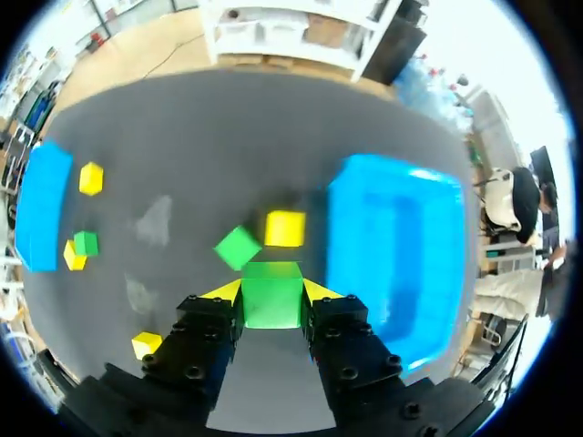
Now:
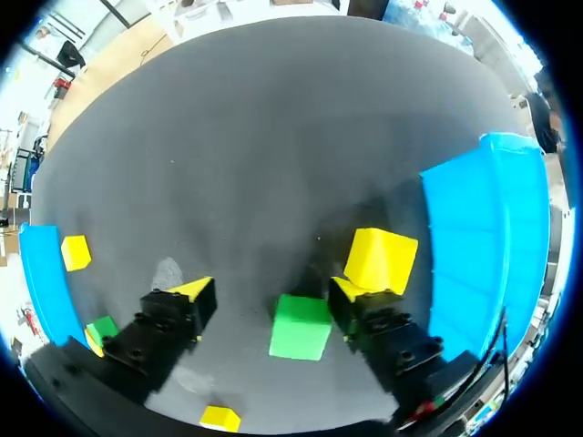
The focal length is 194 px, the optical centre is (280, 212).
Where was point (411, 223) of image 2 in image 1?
[311, 212]
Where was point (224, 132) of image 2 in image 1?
[223, 140]
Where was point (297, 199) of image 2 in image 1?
[248, 182]
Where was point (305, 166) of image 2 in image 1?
[257, 167]
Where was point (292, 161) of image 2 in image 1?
[252, 164]
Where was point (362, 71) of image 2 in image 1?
[311, 123]
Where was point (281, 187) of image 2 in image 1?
[242, 174]
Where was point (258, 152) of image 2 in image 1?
[236, 155]
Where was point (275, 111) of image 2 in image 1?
[252, 137]
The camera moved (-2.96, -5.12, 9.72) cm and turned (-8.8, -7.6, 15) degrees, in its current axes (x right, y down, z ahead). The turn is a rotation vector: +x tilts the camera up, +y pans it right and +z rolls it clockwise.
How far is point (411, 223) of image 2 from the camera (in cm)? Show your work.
Same point in image 1: (311, 212)
Lens distortion: too large to triangulate
Depth: about 10.6 cm
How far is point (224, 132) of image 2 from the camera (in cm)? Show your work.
Same point in image 1: (223, 140)
Lens distortion: too large to triangulate
Depth: about 11.8 cm
